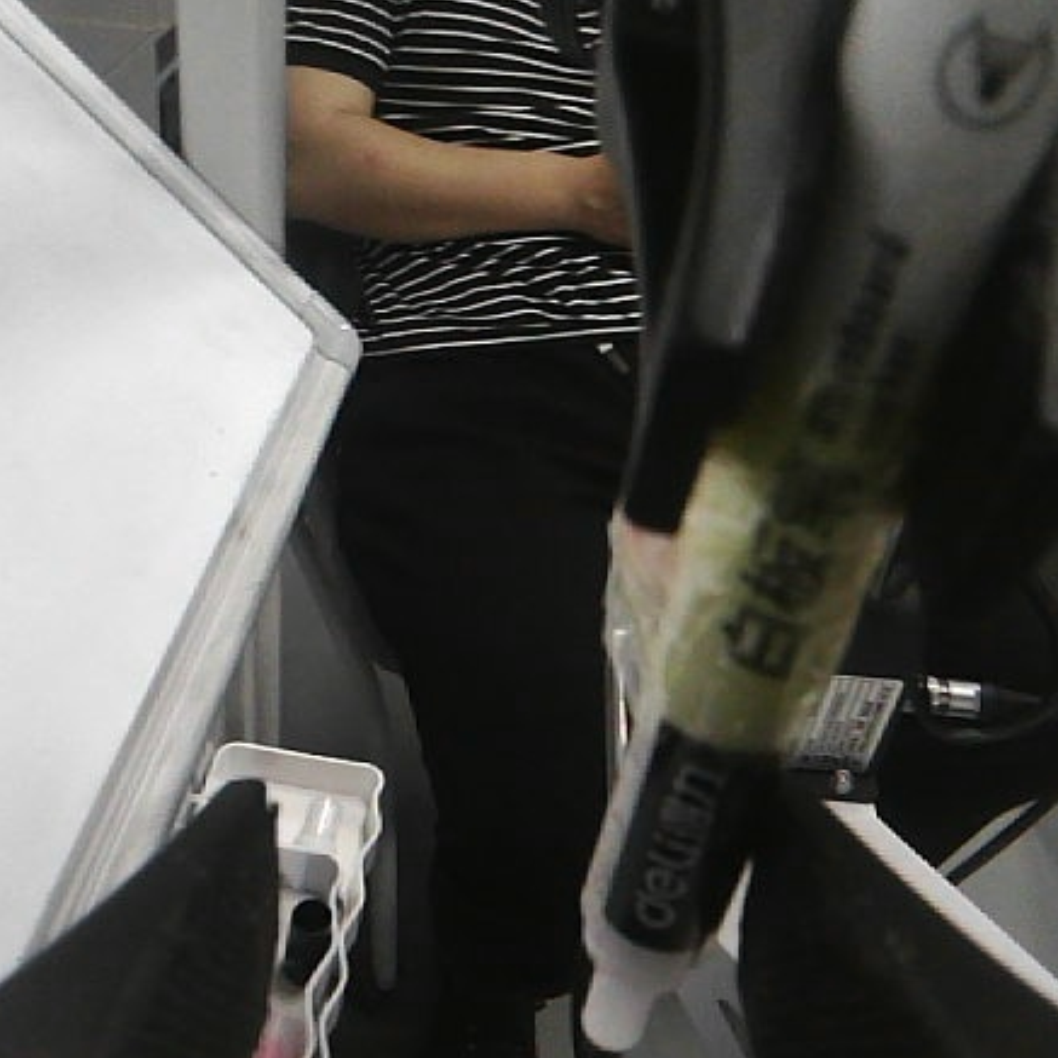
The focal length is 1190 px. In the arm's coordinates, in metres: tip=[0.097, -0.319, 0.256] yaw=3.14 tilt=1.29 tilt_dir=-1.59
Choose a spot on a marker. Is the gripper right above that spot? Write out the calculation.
Marker: at (759, 579)
Going straight down, the gripper lands at: (513, 867)
Error right in the picture ≈ 0.015 m
Error up in the picture ≈ -0.004 m
Picture right, in the arm's axes = (cos(yaw), sin(yaw)) = (cos(3.14), sin(3.14)) = (-1.000, 0.002)
Picture up, in the arm's axes = (-sin(yaw), cos(yaw)) = (-0.002, -1.000)
Move = error right · picture right + error up · picture up = 0.015 · (-1.000, 0.002) + (-0.004) · (-0.002, -1.000) = (-0.015, 0.004) m
Target = tip + move = (0.097, -0.319) + (-0.015, 0.004) = (0.082, -0.315) m
Length of the move = √((-0.015)² + 0.004²) = 0.016 m
Lined up (within 0.02 m)? 0.016 < 0.02, so yes
